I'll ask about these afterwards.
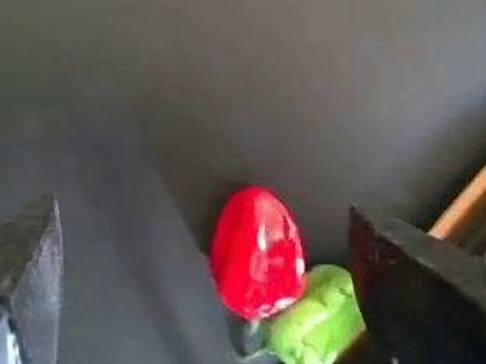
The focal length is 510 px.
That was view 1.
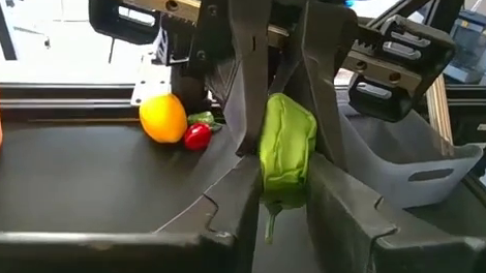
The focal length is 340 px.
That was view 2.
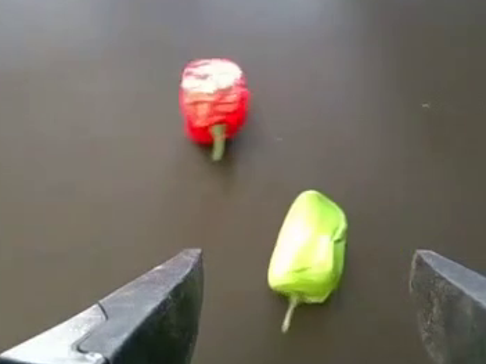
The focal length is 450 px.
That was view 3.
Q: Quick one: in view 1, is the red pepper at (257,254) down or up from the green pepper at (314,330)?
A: Up
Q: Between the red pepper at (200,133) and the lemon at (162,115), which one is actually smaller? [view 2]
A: The red pepper
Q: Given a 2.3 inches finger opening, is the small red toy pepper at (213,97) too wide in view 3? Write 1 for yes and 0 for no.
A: 0
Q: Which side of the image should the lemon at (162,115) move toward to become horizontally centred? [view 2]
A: Right
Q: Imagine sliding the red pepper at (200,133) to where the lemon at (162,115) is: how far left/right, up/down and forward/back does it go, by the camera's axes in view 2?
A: Left by 1.7 inches, then up by 0.9 inches, then back by 0.6 inches
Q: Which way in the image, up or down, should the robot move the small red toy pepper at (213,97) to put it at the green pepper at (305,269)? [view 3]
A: Down
